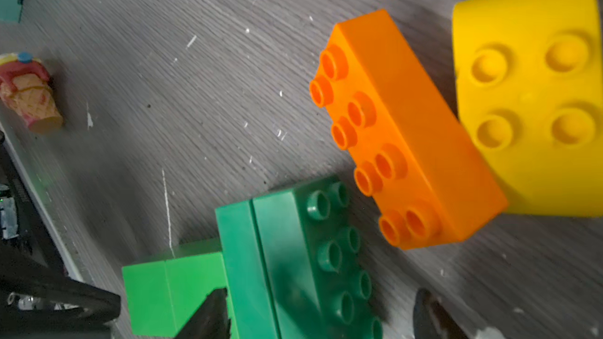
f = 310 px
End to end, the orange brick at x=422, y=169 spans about 63 mm.
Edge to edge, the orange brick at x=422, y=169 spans 34 mm.
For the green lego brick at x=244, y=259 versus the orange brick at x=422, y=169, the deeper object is the green lego brick.
